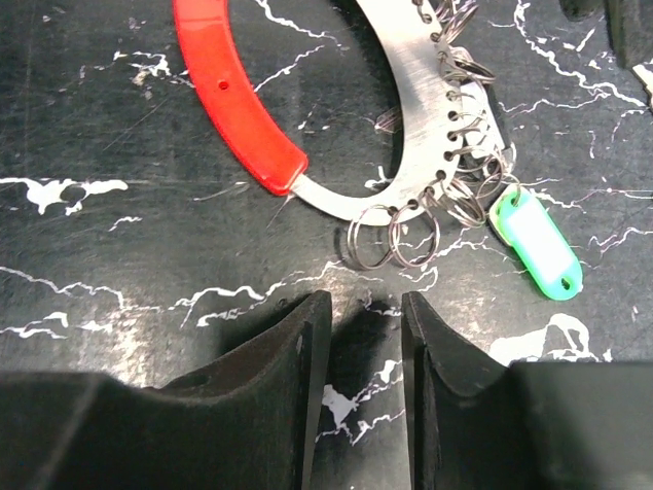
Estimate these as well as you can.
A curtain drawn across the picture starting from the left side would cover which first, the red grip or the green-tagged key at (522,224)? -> the red grip
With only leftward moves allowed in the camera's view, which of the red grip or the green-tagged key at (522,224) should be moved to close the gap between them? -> the green-tagged key
